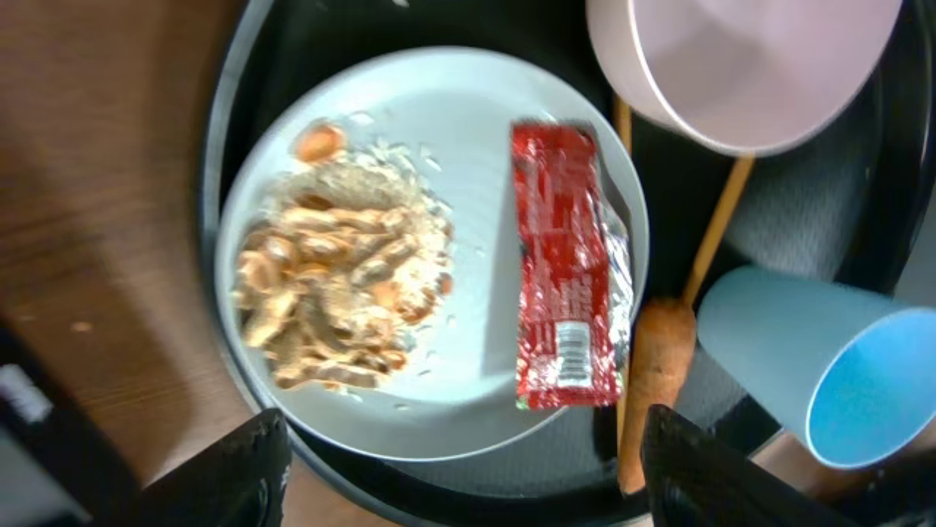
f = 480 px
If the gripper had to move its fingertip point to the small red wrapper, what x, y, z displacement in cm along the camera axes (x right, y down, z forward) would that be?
(4.9, 1.9, 13.9)

